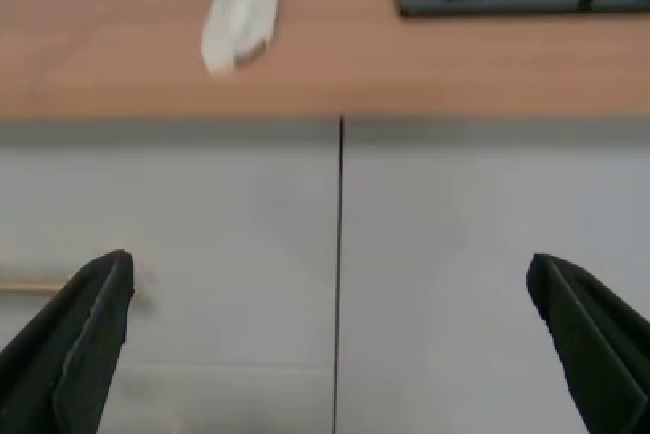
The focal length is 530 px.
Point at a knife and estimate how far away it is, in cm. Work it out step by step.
Pixel: (239, 29)
Edge pixels: (201, 33), (273, 33)
Apparent span = 273 − 201 = 72 px
True span ≈ 3.9 cm
Distance from the camera = focal length × true span ÷ apparent span = 530 × 3.9 ÷ 72 = 28.7 cm
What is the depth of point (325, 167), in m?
0.342
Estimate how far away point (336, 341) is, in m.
0.481
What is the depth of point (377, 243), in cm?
39.2
